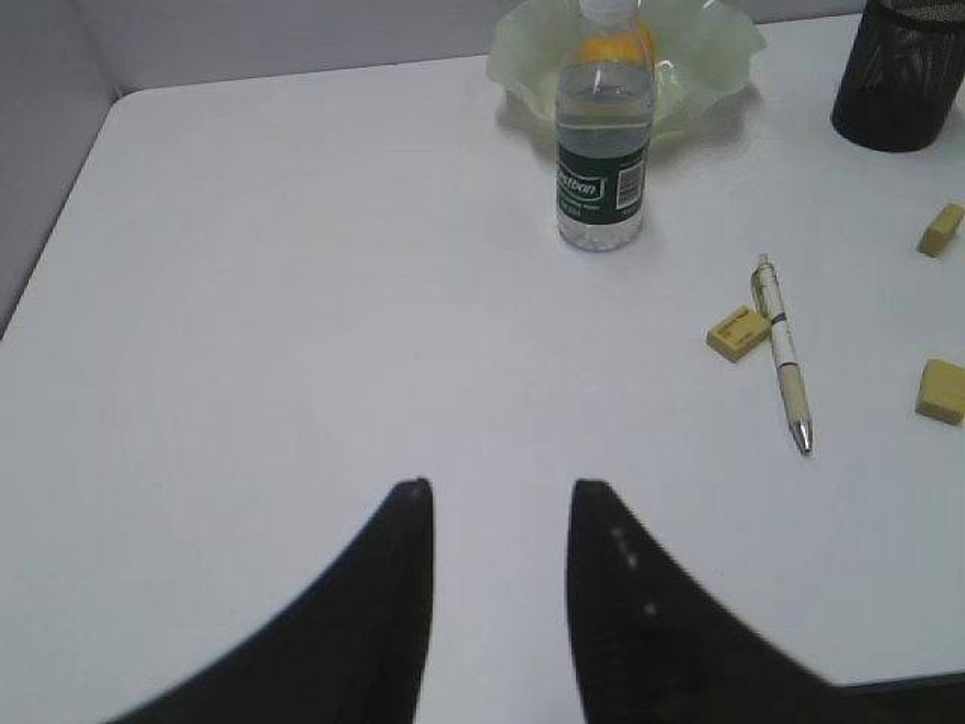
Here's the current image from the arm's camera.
Suppose I rotate this shot 90° clockwise to make it portrait. Will the bottle near (603,144) sit lower or higher in the frame than the pale pen near (784,355)? -> higher
Reading the image from its top edge downward, does the eraser near (738,334) come before the bottle near (603,144)? -> no
If the image were mistakenly rotated a full 360 degrees, which side of centre would the pale pen near (784,355) land on, left or right? -> right
If this photo were flipped upside down, would the bottle near (603,144) appear above the eraser near (738,334)? -> no
